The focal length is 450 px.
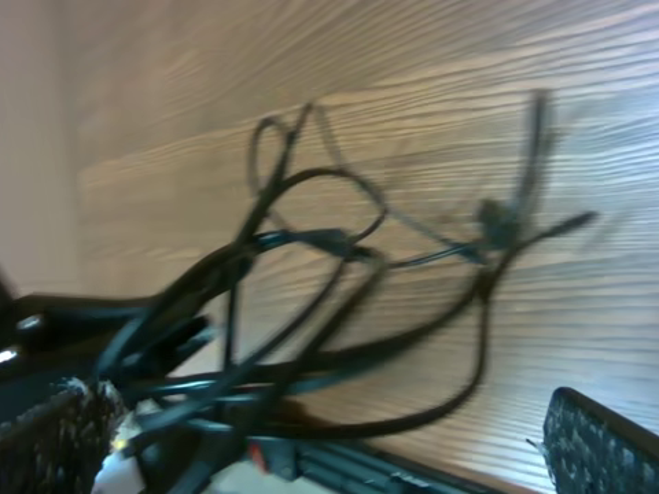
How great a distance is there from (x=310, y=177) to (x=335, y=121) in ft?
0.222

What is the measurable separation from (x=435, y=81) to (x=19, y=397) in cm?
36.5

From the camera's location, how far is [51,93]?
36.14 inches

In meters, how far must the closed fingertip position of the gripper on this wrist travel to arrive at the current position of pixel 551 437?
0.045

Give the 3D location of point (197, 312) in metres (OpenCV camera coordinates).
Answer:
(-0.050, 0.025, 0.170)

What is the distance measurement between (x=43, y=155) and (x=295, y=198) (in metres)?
0.683

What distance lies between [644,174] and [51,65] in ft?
3.462

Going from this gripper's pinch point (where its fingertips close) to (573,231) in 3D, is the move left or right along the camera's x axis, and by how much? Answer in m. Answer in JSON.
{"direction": "right", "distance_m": 0.178}

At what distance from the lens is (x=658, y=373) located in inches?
11.61

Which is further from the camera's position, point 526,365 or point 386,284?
point 386,284

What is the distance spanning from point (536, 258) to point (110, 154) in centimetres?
76.8

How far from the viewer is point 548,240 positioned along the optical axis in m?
0.335

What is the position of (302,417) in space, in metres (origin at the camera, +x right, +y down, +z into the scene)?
(-0.032, 0.203, 0.532)

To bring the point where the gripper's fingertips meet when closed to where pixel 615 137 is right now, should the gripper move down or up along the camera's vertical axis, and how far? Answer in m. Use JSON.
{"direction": "up", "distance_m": 0.109}

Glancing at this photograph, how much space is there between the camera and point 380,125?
428 millimetres

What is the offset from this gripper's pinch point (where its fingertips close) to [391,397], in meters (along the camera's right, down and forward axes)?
(0.061, 0.115, 0.349)

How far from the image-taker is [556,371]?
1.109 feet

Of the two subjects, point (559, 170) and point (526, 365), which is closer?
point (559, 170)

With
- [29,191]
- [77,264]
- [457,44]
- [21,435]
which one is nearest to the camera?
[21,435]

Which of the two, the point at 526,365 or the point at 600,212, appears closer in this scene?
the point at 600,212

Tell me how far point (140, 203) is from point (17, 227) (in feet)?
1.009

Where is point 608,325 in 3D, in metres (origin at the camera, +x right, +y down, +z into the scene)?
(0.199, 0.056, 0.313)

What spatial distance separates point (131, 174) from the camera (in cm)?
78.0

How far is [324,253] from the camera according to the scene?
49.1 cm

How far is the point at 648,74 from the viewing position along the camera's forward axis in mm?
286

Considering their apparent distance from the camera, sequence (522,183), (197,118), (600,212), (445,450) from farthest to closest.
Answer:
(197,118)
(445,450)
(522,183)
(600,212)

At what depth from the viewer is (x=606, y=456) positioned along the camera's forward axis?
0.074 metres
